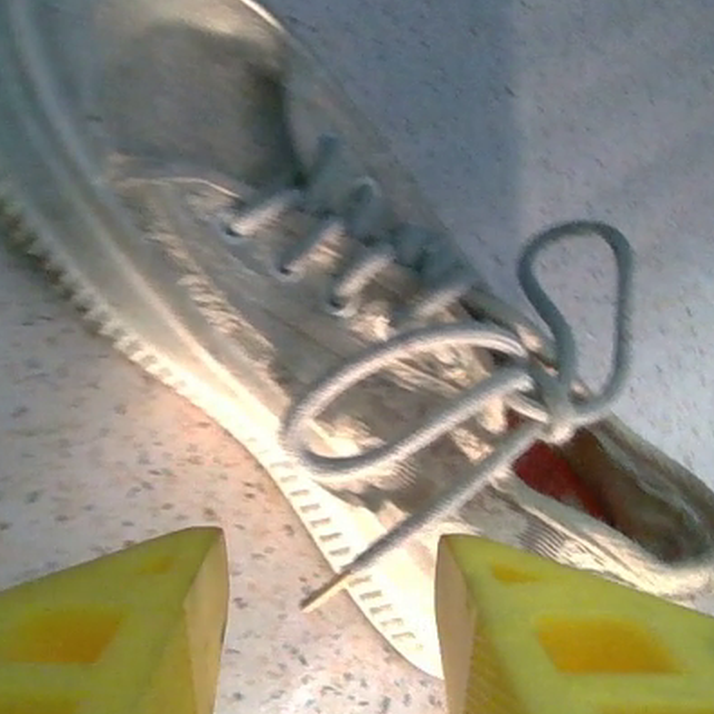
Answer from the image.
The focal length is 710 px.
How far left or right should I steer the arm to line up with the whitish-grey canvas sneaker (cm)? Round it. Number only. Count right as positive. -4
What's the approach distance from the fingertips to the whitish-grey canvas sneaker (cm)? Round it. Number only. 10
